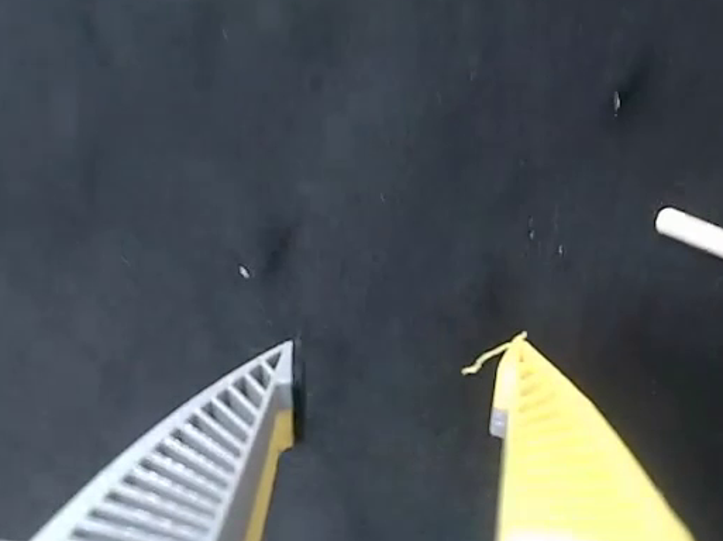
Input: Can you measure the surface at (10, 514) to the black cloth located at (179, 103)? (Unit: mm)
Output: 132 mm
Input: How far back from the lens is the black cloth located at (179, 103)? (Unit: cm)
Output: 19 cm
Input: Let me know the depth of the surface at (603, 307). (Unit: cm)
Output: 17 cm
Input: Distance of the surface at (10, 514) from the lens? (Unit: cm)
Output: 19 cm
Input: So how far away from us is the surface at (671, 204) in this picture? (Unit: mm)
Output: 172 mm
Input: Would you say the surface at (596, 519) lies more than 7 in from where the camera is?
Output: Nope
